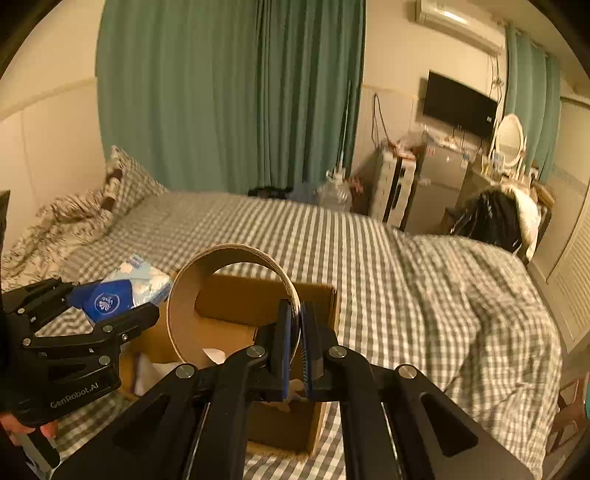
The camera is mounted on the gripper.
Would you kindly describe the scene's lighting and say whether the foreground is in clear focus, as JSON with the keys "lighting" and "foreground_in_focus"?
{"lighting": "soft indoor light", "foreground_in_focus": true}
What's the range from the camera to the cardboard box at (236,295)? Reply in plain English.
Looks like 0.29 m.
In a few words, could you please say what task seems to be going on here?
Packing or unpacking a box
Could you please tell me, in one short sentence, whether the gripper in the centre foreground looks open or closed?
It looks closed, with its fingers pinched together.
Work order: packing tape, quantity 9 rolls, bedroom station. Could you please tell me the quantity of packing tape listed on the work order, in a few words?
9 rolls
